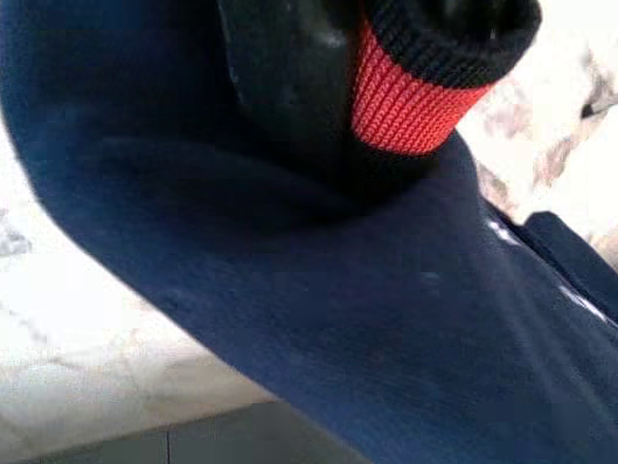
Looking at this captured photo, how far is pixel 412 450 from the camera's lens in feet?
0.21

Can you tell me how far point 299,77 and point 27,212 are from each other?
0.80m

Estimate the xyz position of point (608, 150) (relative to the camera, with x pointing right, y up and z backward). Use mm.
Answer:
(663, 182, -998)

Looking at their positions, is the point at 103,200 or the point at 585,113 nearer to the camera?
the point at 103,200

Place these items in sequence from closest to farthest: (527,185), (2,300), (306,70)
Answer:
(306,70), (2,300), (527,185)

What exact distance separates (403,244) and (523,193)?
1.04 metres

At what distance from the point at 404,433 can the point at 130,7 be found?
80mm

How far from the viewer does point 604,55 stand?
872 millimetres

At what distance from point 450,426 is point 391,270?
0.076 ft

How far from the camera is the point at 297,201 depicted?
67 mm

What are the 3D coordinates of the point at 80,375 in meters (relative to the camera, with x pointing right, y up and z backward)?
(-0.448, -0.282, -0.924)

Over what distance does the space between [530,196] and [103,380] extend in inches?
38.71

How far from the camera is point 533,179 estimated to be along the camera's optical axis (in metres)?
0.98

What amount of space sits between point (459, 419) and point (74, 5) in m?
0.09

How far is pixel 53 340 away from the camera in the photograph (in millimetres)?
867

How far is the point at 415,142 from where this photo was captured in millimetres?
63

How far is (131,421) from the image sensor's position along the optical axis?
1.03m

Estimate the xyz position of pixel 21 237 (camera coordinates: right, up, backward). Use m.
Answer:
(-0.453, -0.009, -0.752)

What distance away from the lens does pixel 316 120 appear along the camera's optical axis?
0.06 m

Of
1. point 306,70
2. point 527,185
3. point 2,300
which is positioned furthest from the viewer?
point 527,185

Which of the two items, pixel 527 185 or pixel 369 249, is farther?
pixel 527 185

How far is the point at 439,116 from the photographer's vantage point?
6.0 cm

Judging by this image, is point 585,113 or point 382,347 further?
point 585,113
